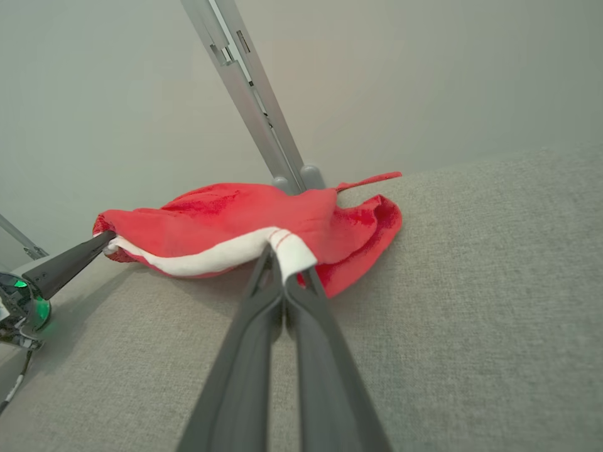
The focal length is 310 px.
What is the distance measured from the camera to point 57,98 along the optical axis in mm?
611

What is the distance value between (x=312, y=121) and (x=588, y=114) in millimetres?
416

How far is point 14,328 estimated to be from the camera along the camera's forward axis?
0.732 feet

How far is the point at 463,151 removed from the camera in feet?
1.82

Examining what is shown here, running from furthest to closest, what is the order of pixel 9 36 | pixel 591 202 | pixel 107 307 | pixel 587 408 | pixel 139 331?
pixel 9 36, pixel 107 307, pixel 139 331, pixel 591 202, pixel 587 408

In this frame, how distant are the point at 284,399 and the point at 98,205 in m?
0.88

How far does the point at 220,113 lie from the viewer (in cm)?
57.4

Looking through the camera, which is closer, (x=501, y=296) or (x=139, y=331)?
(x=501, y=296)

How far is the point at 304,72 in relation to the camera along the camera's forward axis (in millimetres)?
512

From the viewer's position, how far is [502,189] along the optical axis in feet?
0.72

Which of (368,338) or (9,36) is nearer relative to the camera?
(368,338)

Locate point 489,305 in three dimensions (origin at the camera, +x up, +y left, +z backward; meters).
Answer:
(-0.038, -0.090, -0.157)

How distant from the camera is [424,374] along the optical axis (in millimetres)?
142

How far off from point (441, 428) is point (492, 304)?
0.06m

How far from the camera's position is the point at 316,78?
0.52 m

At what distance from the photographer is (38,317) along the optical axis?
253 mm

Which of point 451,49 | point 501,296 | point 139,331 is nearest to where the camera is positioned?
point 501,296

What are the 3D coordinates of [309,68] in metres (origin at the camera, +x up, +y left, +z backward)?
(0.257, -0.014, -0.506)

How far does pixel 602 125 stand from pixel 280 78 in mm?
501

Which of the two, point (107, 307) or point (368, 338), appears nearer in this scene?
point (368, 338)

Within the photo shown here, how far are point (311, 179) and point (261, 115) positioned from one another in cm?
16.4

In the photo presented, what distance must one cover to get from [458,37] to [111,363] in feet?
1.84

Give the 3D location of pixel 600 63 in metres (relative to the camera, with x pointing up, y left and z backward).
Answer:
(0.222, -0.408, -0.436)
